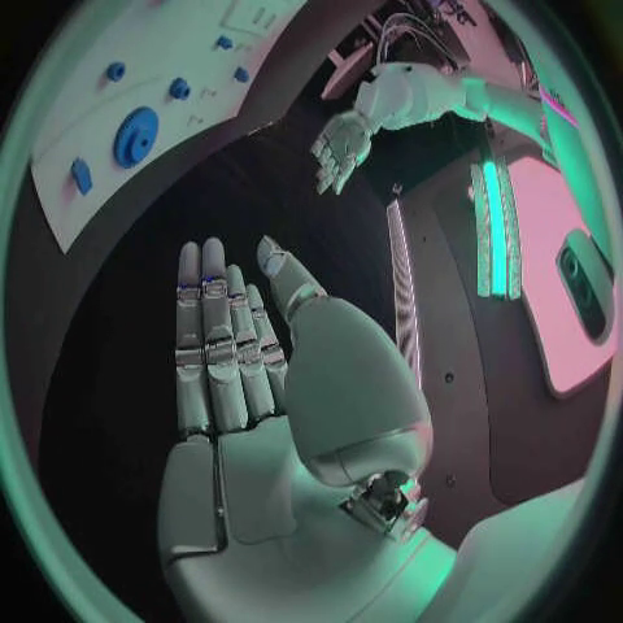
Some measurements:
<question>Distance of point (413, 181) from the lens? A rough figure will do. Don't use digits.</question>
<answer>two hundred nineteen centimetres</answer>
<question>Which sits in front relative to the camera, point (445, 296) or point (290, 160)?</question>
<answer>point (290, 160)</answer>
<question>Is point (308, 190) farther from the camera than point (406, 235), or is it the other way around?</question>
<answer>point (406, 235)</answer>
<question>How far is point (361, 303) from where the picture was taken? A rough figure will do. Don't use digits.</question>
<answer>one hundred twelve centimetres</answer>
<question>If I'm looking through this camera, how far away is point (314, 217)? A rough figure will do. Don't use digits.</question>
<answer>one hundred three centimetres</answer>
<question>What is the direct line distance between point (406, 235) and point (413, 181)? A rough figure will do. Don't use digits.</question>
<answer>ninety-nine centimetres</answer>
